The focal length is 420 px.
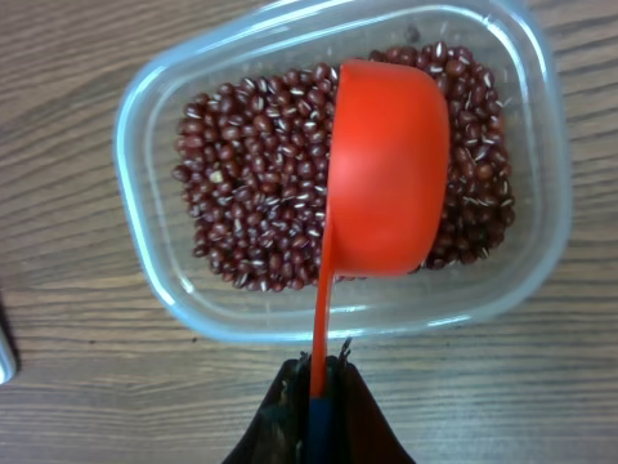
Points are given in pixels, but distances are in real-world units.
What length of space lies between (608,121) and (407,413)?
0.177 metres

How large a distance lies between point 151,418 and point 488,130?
0.267m

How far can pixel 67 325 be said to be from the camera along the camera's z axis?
28.5cm

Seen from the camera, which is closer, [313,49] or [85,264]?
[313,49]

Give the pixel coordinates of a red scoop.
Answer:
(389, 168)

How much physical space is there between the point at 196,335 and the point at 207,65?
16.4 centimetres

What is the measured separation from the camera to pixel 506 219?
6.13 inches

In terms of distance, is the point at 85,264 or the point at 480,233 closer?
the point at 480,233

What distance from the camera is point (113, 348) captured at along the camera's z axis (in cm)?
27.8

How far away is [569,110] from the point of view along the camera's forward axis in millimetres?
182

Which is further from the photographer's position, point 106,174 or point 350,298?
point 106,174

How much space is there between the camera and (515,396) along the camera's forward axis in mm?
211

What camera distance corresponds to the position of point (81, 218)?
0.874 feet

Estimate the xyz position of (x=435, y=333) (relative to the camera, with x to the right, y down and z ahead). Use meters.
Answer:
(0.067, 0.053, 0.217)

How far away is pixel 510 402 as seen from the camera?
8.38 inches

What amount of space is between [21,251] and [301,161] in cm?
22.1

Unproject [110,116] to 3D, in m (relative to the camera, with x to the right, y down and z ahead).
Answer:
(-0.115, -0.067, 0.248)

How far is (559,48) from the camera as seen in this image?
7.03 inches
